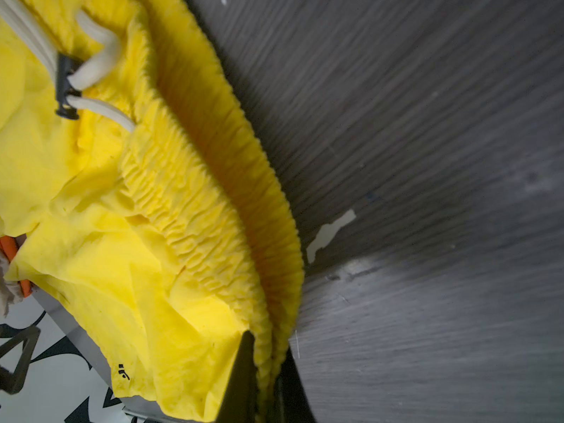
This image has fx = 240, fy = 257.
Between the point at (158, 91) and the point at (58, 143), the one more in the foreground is the point at (158, 91).
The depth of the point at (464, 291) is 85 millimeters.
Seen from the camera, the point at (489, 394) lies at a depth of 96 millimeters.
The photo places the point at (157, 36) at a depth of 92 millimeters.
